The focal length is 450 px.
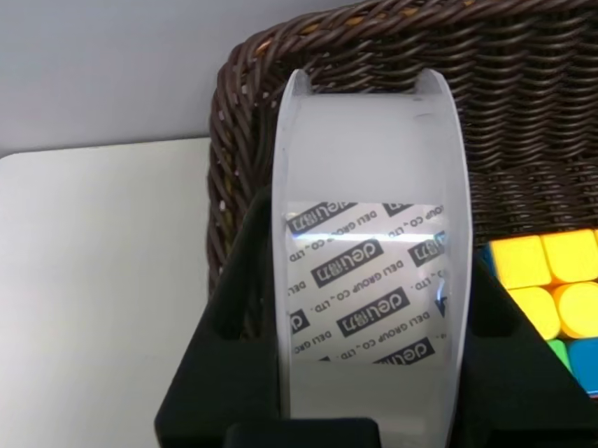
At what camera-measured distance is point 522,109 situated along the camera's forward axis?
200 millimetres

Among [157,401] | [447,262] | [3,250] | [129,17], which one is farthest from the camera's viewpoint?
[3,250]

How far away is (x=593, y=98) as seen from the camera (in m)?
0.195

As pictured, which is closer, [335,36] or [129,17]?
[335,36]

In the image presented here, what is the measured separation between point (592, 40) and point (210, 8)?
0.498 ft

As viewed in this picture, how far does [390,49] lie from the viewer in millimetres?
172

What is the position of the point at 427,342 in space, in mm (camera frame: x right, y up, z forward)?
(36, -33, 126)

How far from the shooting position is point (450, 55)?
0.174 metres

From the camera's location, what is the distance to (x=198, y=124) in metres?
0.280

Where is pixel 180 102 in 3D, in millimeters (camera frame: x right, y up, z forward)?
(-67, 69, 257)

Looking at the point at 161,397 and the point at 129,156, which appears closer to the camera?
the point at 161,397

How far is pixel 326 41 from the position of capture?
0.168m

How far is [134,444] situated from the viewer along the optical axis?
0.781 feet

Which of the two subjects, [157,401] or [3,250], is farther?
[3,250]

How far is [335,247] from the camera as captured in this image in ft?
0.413

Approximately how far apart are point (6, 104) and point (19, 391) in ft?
0.543

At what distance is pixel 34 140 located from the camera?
0.304 metres

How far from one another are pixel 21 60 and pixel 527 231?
26.7cm

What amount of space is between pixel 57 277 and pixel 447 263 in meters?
0.247

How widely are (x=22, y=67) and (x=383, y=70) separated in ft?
0.599

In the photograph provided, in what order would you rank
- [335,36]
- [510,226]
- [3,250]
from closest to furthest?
1. [335,36]
2. [510,226]
3. [3,250]

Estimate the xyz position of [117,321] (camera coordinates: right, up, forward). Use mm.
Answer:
(-105, -56, 263)

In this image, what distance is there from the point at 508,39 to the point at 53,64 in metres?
0.213
